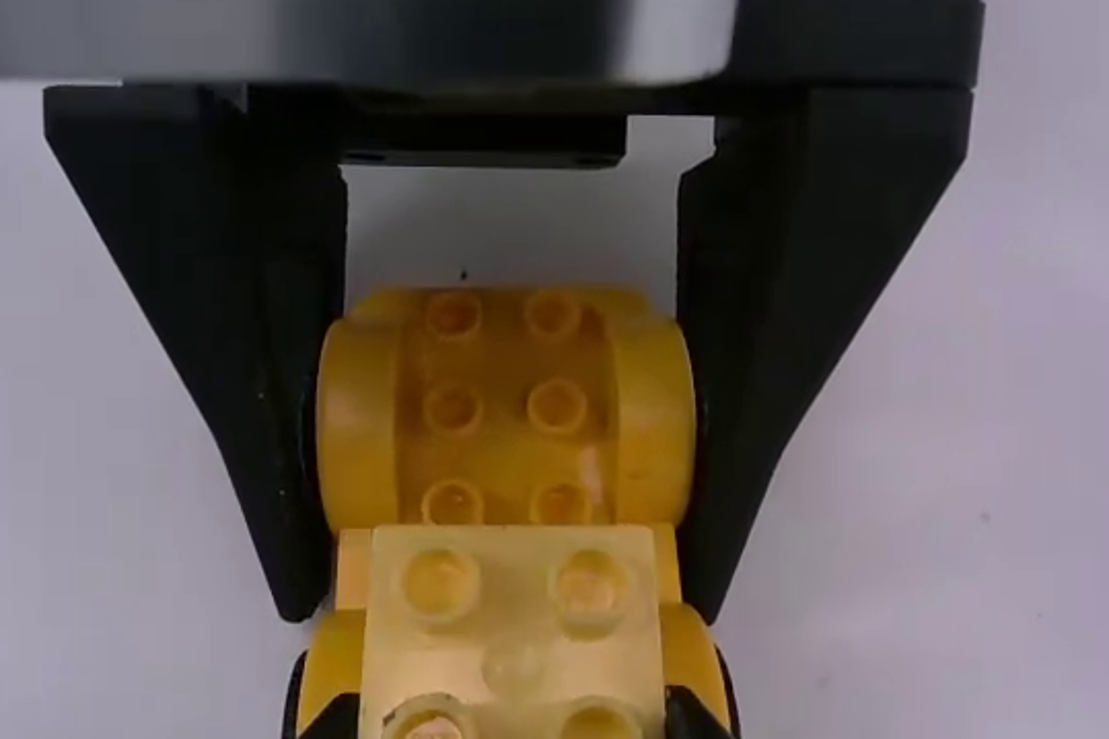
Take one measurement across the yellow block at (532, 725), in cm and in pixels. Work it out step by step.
Physical span: about 3.1 cm
Endpoints: (361, 725), (661, 725)
Span in the image = 661 - 361 = 300 px
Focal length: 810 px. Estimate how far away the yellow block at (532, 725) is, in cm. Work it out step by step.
Distance from the camera = focal length * physical span / span in the image = 810 * 3.1 / 300 = 8.4 cm
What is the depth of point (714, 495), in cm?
11.2
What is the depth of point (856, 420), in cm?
15.0
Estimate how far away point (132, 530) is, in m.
0.142
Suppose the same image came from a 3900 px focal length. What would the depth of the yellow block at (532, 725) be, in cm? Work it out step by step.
Distance from the camera = focal length * physical span / span in the image = 3900 * 3.1 / 300 = 40.3 cm
